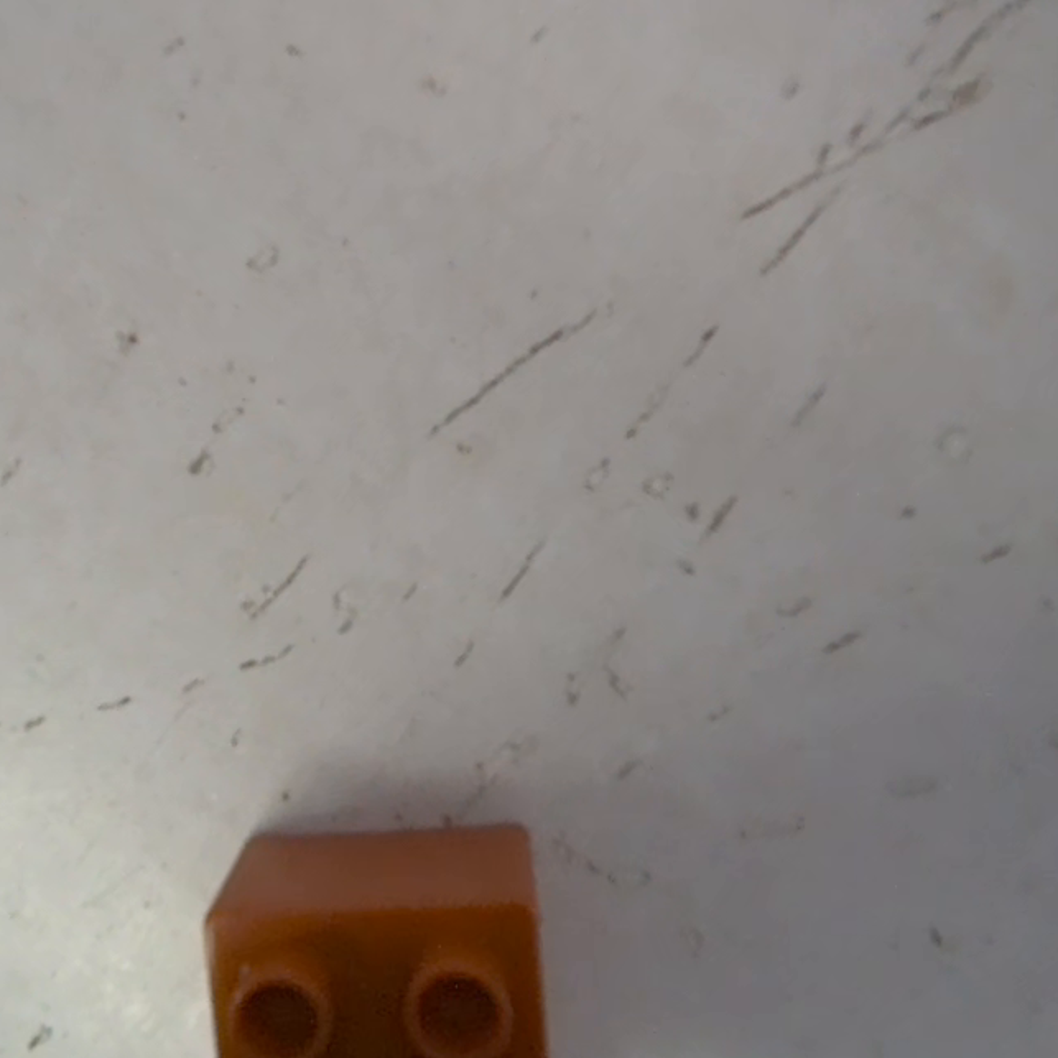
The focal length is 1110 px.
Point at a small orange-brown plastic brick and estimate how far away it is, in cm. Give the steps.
Pixel: (367, 933)
Opposite edges: (209, 979), (538, 965)
Size in the image = sqrt((538 - 209)**2 + (979 - 965)**2) = 329 px
Actual size ~ 3.0 cm
Distance = focal length * actual size / size in the image = 1110 * 3.0 / 329 = 10.1 cm
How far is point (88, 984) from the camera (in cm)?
12.8
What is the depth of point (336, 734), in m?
0.122
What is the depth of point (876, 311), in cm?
11.2
